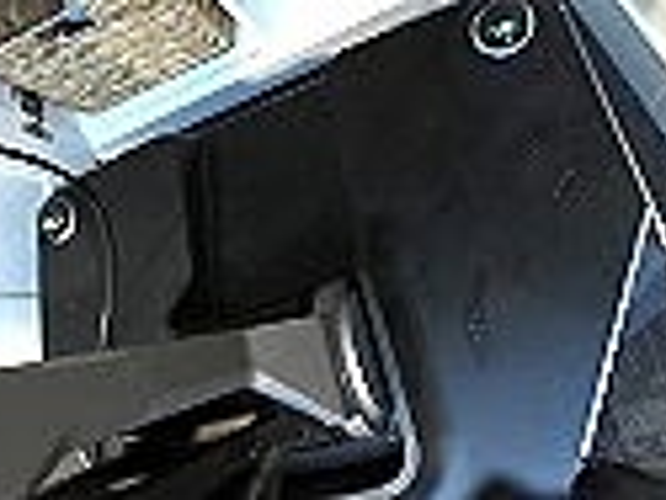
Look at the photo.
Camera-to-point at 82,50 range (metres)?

0.668

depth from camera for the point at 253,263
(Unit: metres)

0.506

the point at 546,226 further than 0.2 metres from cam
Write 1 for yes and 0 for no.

1

